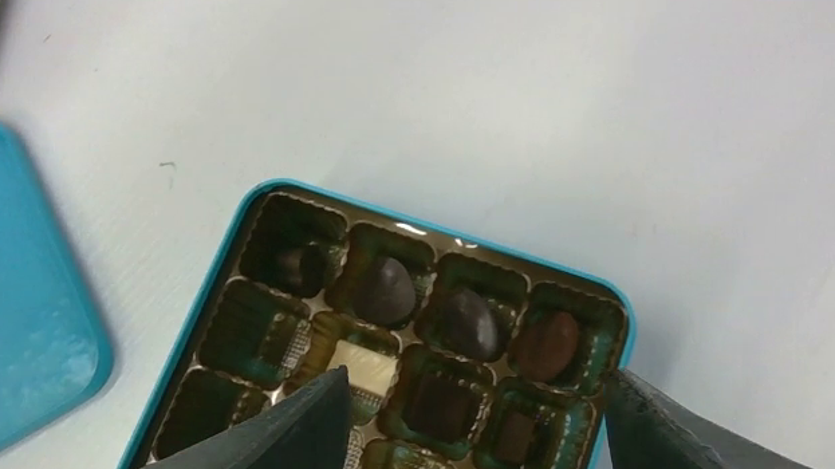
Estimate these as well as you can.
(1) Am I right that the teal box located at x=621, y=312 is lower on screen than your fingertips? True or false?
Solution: False.
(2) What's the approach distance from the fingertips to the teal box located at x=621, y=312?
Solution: Something like 0.07 m.
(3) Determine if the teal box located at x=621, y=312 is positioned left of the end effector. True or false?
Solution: false
